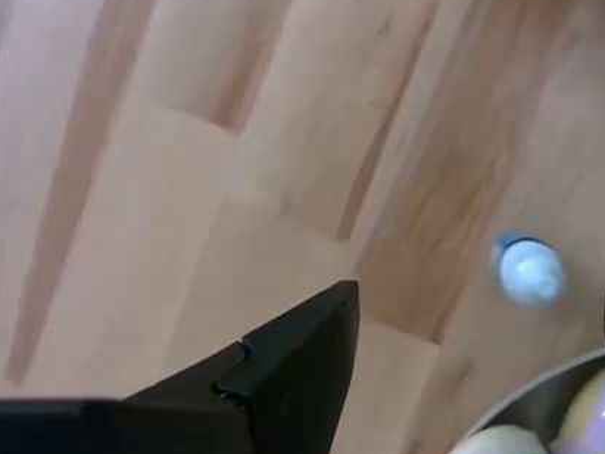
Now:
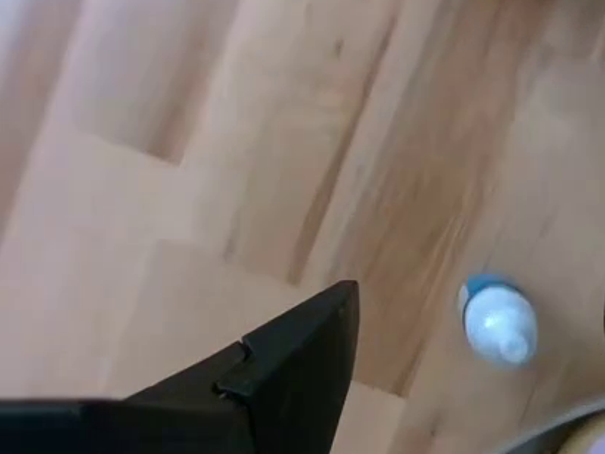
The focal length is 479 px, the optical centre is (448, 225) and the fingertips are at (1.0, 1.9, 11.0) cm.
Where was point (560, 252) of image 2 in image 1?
[582, 214]
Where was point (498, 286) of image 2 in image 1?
[528, 241]
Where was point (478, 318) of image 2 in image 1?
[511, 268]
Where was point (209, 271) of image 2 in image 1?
[267, 231]
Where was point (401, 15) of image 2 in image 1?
[441, 1]
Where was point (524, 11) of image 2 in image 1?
out of view
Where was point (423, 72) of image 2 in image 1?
[460, 53]
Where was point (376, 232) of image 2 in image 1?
[416, 195]
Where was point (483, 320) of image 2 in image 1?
[517, 263]
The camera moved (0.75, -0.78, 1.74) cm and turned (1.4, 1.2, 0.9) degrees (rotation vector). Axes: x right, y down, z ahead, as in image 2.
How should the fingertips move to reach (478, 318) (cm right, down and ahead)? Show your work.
Match in image 1: (511, 268)
Lens distortion: small
With the camera's turn undone = (511, 268) rotated by (-1.4, -1.2, -0.9) degrees = (502, 279)
Parallax in y = 279 - 318 = -39 px
Pixels from centre = 279 - 225 = 54 px
Depth = (focal length × move down - pixels from centre × move ahead) / parallax = (479 × (-0.78) - 54 × 1.74) / (-39) = (-373.62 - 93.96) / (-39) = -467.58 / (-39) = 12.0 cm
Right of the camera = (x - centre x) × depth / focal length = (478 - 448) × 12.0 / 479 = 0.8 cm
Down from the camera = (y - centre y) × depth / focal length = (318 - 225) × 12.0 / 479 = 2.3 cm
From the fingertips = (right, down, depth) - fingertips = (0.8, 2.3, 12.0) - (1.0, 1.9, 11.0) = (-0.2, 0.4, 1.0) cm
If I closed now, would that point be between the fingertips? maybe
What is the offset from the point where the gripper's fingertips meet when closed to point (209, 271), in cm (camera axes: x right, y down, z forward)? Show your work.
Match in image 1: (267, 231)
Lens distortion: small
With the camera's turn undone = (267, 231) rotated by (-1.4, -1.2, -0.9) degrees = (256, 246)
Parallax in x = 256 - 209 = 47 px
Pixels from centre = 256 - 448 = -192 px
Depth = (focal length × move right - pixels from centre × move ahead) / parallax = (479 × 0.75 - (-192) × 1.74) / 47 = (359.25 - (-334.08)) / 47 = 693.33 / 47 = 14.8 cm
Right of the camera = (x - centre x) × depth / focal length = (209 - 448) × 14.8 / 479 = -7.4 cm
Down from the camera = (y - centre y) × depth / focal length = (271 - 225) × 14.8 / 479 = 1.4 cm
From the fingertips = (right, down, depth) - fingertips = (-7.4, 1.4, 14.8) - (1.0, 1.9, 11.0) = (-8.4, -0.5, 3.8) cm
If I closed now, would that point be between the fingertips? no
